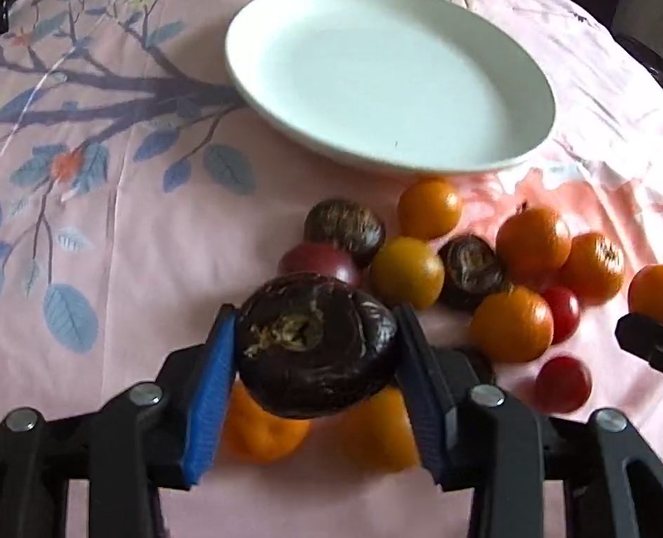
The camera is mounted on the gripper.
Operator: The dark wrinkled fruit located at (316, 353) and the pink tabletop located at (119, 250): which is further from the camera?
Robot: The pink tabletop is further.
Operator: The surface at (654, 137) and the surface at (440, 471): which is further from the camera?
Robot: The surface at (654, 137) is further.
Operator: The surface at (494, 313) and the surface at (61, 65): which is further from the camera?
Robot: The surface at (61, 65) is further.
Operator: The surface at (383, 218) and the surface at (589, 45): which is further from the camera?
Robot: The surface at (589, 45) is further.
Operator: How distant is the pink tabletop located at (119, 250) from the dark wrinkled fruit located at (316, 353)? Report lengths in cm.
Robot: Close to 15.7cm.
